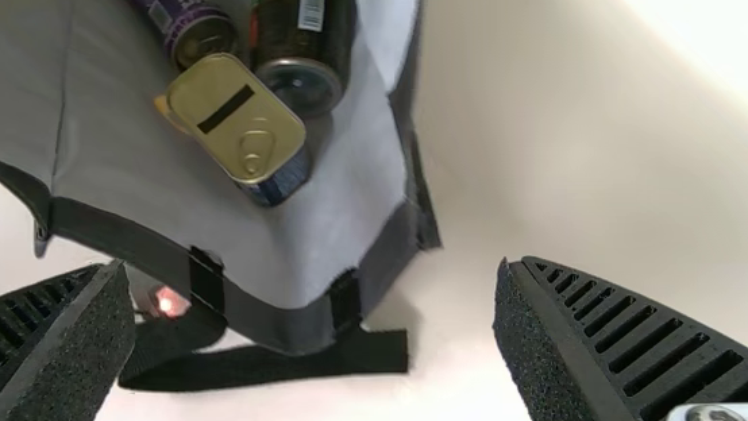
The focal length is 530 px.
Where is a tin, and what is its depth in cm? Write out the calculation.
Location: (239, 120)
Opposite edges: (183, 70), (301, 183)
Size in the image = sqrt((301 - 183)**2 + (183 - 70)**2) = 163 px
Physical size ~ 11.0 cm
Distance = focal length * physical size / size in the image = 530 * 11.0 / 163 = 35.8 cm
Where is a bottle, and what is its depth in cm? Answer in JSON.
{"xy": [305, 4], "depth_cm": 34.7}
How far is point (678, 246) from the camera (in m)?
0.317
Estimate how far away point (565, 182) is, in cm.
34.2
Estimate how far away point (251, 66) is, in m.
0.354
